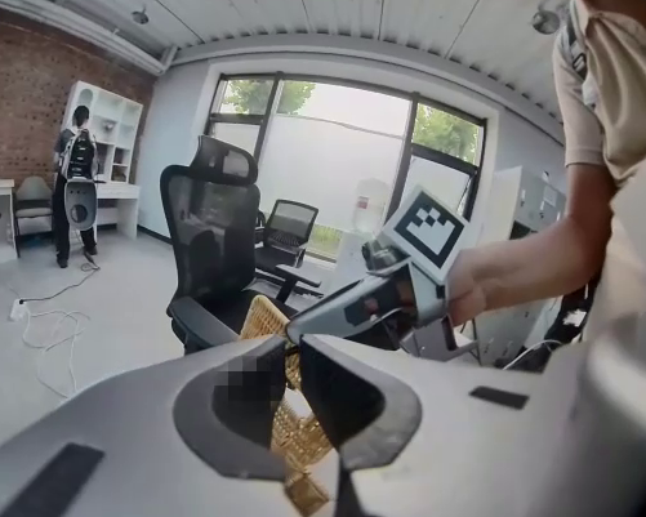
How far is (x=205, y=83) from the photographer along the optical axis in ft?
5.38

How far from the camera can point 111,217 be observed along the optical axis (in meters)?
1.80

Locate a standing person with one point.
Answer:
(76,185)

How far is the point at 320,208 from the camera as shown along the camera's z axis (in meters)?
2.29

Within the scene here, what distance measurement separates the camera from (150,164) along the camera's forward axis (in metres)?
1.94

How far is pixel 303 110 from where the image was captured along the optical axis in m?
1.98

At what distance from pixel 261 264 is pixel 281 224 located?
1.820 ft

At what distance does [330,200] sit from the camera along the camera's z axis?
7.408ft

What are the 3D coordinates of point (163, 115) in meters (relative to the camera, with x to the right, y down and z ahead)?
(-2.256, -2.053, 1.740)

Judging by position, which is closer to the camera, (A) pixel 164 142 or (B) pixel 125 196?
(B) pixel 125 196

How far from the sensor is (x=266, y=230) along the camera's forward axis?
1.95 meters

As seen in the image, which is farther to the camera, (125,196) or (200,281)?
(125,196)

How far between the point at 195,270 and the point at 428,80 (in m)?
2.67

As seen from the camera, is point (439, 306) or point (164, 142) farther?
point (164, 142)

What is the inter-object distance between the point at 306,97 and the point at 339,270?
213.3cm

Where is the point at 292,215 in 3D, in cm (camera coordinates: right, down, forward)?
(-31.3, -43.7, 192.9)

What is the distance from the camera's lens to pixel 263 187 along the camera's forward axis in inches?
89.62

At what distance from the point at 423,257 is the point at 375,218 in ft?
5.30
